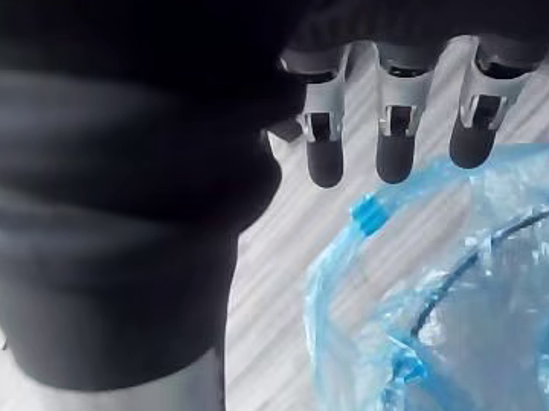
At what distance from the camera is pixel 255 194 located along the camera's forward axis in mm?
66

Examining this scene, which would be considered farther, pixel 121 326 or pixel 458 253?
pixel 458 253

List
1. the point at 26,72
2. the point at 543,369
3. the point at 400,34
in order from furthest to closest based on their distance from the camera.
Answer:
the point at 543,369
the point at 400,34
the point at 26,72

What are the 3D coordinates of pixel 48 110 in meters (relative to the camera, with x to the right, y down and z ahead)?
(-0.022, -0.009, 0.050)

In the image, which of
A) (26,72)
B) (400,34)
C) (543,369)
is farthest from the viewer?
(543,369)

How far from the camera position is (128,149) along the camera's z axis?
0.171 ft

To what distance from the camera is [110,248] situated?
0.180 ft

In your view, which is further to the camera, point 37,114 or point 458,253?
point 458,253

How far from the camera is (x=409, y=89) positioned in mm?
155

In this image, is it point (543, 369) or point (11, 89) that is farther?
point (543, 369)

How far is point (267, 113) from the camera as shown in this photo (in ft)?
0.21

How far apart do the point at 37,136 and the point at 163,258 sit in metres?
0.02

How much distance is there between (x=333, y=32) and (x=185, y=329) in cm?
5.0

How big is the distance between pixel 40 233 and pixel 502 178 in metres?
0.26

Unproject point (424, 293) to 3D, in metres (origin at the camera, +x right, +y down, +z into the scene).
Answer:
(0.086, 0.049, 0.252)

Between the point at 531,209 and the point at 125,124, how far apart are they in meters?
0.25

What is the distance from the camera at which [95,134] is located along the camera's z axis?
0.166 ft

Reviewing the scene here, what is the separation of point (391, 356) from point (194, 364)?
8.13 inches

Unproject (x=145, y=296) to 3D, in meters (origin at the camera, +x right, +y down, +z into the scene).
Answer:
(-0.016, 0.011, 0.058)

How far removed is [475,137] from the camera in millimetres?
156

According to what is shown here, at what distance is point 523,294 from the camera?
245 mm

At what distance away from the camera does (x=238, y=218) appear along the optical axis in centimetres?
6.5

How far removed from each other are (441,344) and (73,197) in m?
0.24
